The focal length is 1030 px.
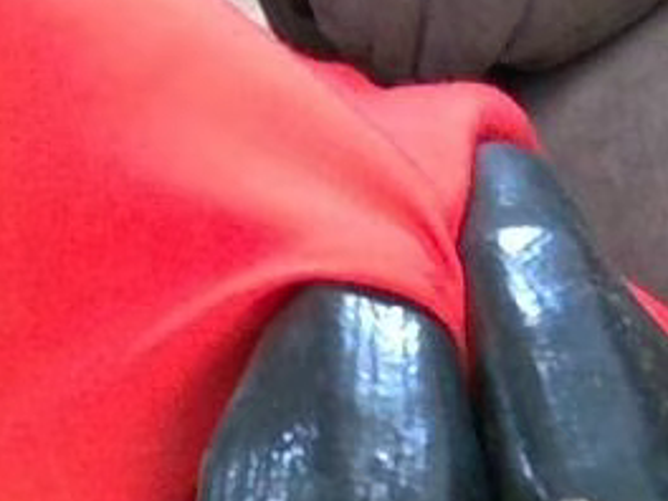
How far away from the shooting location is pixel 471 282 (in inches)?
2.73

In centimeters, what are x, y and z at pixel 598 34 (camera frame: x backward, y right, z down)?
(-29.0, 7.5, -6.1)

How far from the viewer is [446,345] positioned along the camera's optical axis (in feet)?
0.212

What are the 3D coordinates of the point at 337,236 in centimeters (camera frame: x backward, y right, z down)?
(-7.3, 0.0, -0.1)

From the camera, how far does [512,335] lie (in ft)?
0.209

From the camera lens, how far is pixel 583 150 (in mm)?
277

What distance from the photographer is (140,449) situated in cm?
8.3

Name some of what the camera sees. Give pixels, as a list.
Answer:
- red cloth (112,168)

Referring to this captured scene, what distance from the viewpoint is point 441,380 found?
0.203ft

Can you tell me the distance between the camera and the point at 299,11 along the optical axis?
0.296 meters

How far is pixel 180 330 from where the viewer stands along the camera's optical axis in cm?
7.9
